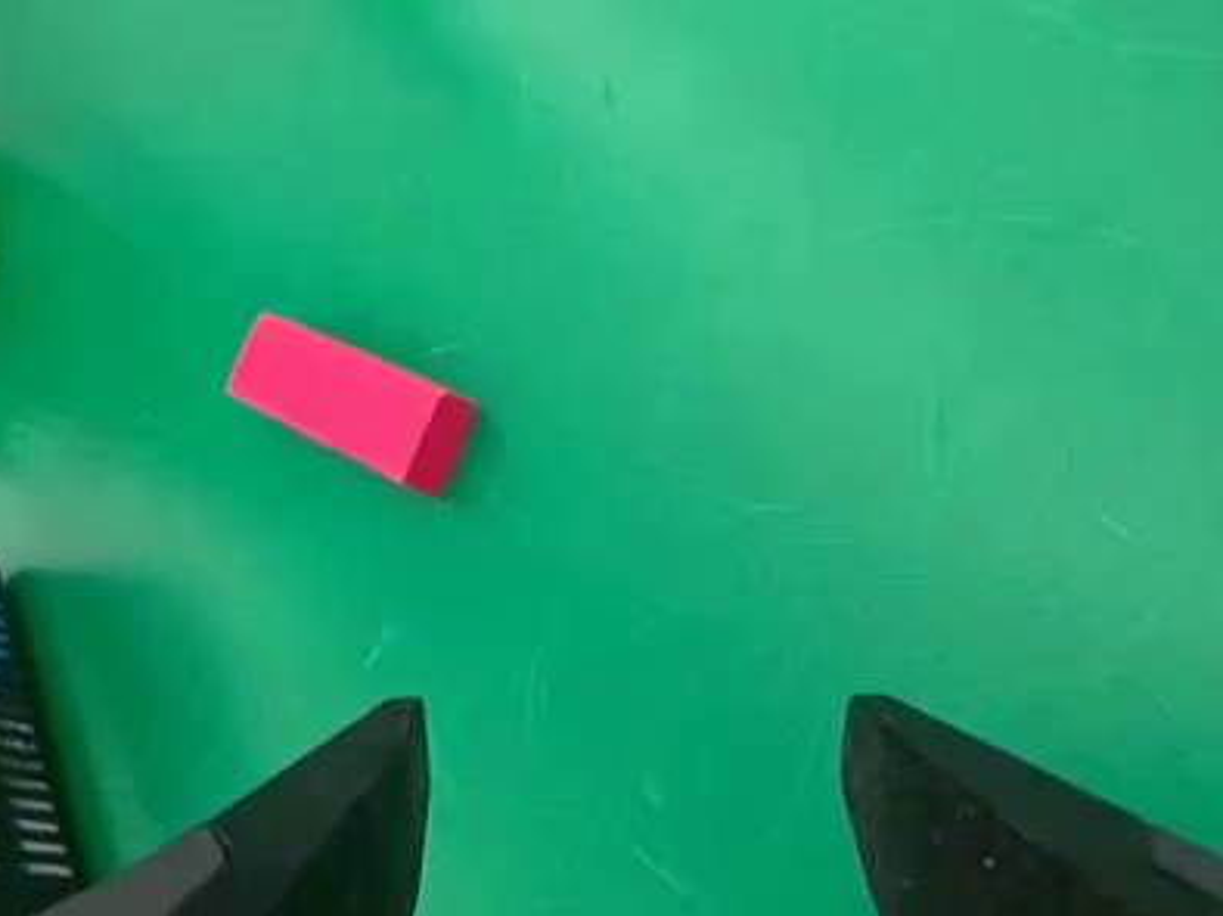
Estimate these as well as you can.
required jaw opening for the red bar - 2.5 cm
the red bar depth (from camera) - 23.9 cm
